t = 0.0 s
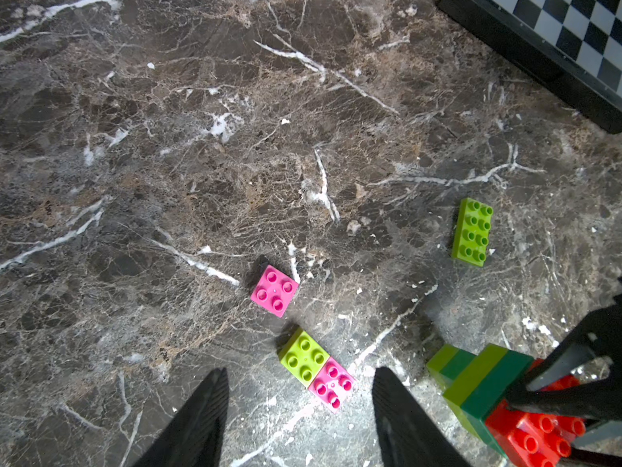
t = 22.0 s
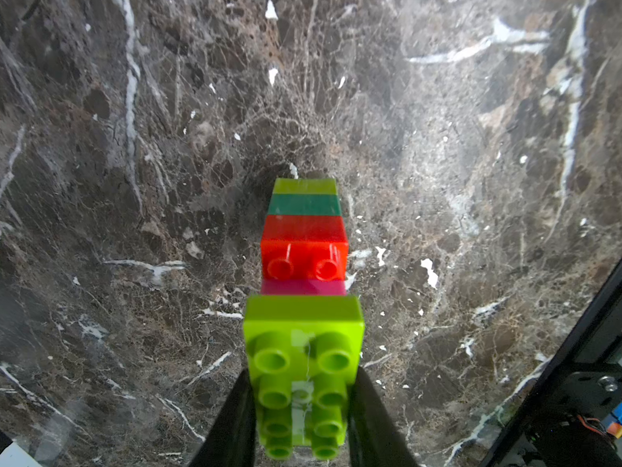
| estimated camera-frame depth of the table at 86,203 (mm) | 193 |
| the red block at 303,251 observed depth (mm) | 97 |
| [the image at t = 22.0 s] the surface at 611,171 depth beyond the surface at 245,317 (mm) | 111 |
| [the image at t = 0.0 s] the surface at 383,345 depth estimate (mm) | 268 |
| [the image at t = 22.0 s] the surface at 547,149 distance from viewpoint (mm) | 176 |
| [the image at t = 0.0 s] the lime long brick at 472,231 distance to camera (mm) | 290 |
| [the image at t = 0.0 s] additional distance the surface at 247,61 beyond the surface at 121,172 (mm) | 38 |
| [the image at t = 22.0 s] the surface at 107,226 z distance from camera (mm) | 203 |
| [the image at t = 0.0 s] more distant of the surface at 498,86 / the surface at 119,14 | surface at 498,86 |
